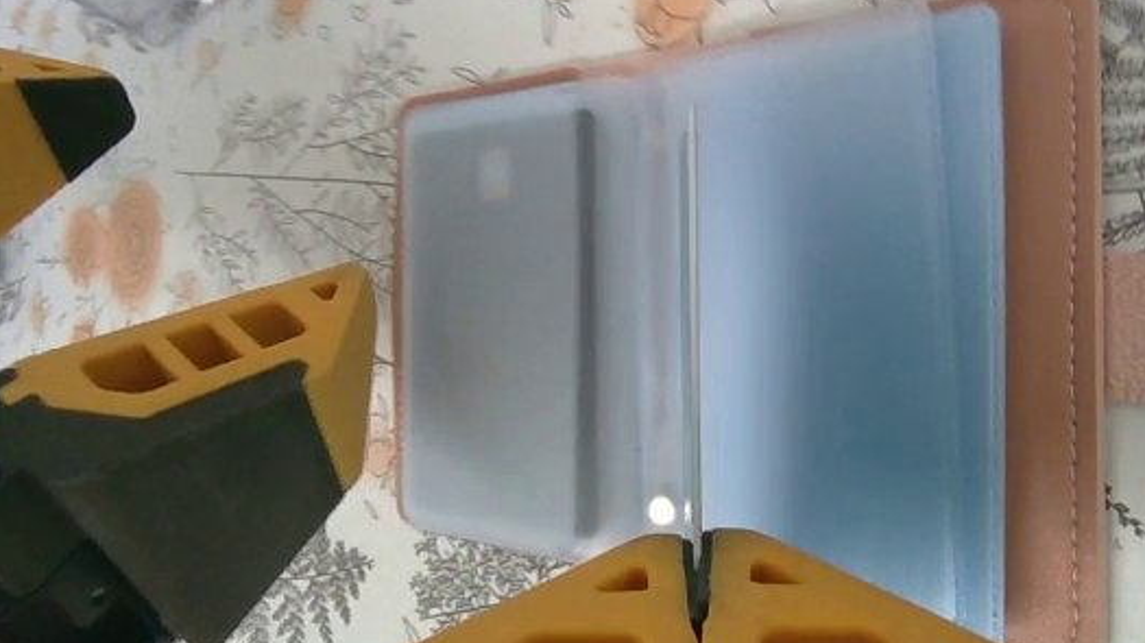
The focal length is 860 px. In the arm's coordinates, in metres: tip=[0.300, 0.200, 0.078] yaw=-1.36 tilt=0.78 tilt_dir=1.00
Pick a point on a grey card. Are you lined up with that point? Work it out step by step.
Grey card: pixel (502, 325)
Going straight down, the gripper lands at: (892, 497)
Gap right in the picture ≈ -0.084 m
Gap up in the picture ≈ 0.027 m
Picture right, in the arm's axes = (cos(yaw), sin(yaw)) = (cos(-1.36), sin(-1.36)) = (0.209, -0.978)
Picture up, in the arm's axes = (-sin(yaw), cos(yaw)) = (0.978, 0.209)
Move = gap right × picture right + gap up × picture up = -0.084 × (0.209, -0.978) + 0.027 × (0.978, 0.209) = (0.009, 0.088) m
Target = tip + move = (0.300, 0.200) + (0.009, 0.088) = (0.309, 0.288) m
Length of the move = √(0.009² + 0.088²) = 0.088 m
Lined up (within 0.02 m)? 0.088 ≥ 0.02, so no
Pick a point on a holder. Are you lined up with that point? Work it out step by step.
Holder: pixel (1063, 290)
Going straight down, the gripper lands at: (892, 497)
Gap right in the picture ≈ 0.026 m
Gap up in the picture ≈ 0.032 m
Picture right, in the arm's axes = (cos(yaw), sin(yaw)) = (cos(-1.36), sin(-1.36)) = (0.209, -0.978)
Picture up, in the arm's axes = (-sin(yaw), cos(yaw)) = (0.978, 0.209)
Move = gap right × picture right + gap up × picture up = 0.026 × (0.209, -0.978) + 0.032 × (0.978, 0.209) = (0.037, -0.019) m
Target = tip + move = (0.300, 0.200) + (0.037, -0.019) = (0.337, 0.181) m
Length of the move = √(0.037² + (-0.019)²) = 0.042 m
Lined up (within 0.02 m)? 0.042 ≥ 0.02, so no
